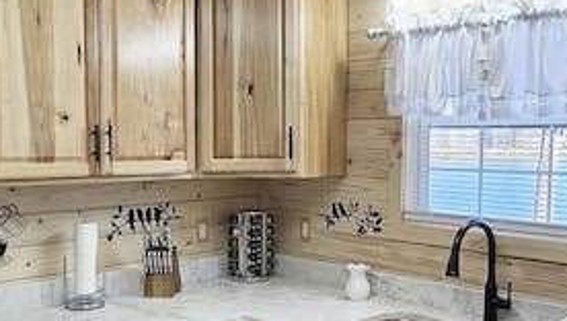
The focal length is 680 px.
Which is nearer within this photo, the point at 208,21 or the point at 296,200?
the point at 208,21

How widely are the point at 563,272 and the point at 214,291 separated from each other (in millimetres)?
1391

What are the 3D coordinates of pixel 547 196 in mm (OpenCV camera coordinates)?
(953, 134, 2574)

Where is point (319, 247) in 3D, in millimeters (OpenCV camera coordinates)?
(161, 414, 3215)

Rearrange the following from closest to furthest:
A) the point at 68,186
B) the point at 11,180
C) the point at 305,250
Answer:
the point at 11,180 → the point at 68,186 → the point at 305,250

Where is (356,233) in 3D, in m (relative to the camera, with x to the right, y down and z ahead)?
(0.32, 0.33, 3.07)

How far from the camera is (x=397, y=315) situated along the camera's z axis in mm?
2709

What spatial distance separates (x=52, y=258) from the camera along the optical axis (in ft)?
8.69

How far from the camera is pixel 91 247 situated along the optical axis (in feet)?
8.45

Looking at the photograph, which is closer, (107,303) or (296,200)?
(107,303)

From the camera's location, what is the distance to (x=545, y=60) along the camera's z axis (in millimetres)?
2422

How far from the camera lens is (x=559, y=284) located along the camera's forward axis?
2473 millimetres

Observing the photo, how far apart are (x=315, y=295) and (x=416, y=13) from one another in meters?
1.24

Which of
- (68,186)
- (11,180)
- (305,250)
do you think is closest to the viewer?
(11,180)

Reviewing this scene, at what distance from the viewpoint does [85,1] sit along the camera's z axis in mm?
2371

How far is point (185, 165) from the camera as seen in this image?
2742 mm

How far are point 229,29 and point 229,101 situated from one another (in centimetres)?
30

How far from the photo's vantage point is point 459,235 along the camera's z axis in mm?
2408

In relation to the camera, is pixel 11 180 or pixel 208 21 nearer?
pixel 11 180

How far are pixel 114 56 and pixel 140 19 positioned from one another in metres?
0.19

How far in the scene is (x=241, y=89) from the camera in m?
2.83

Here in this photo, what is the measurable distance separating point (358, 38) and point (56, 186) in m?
1.43

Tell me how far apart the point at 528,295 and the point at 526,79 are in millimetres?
779
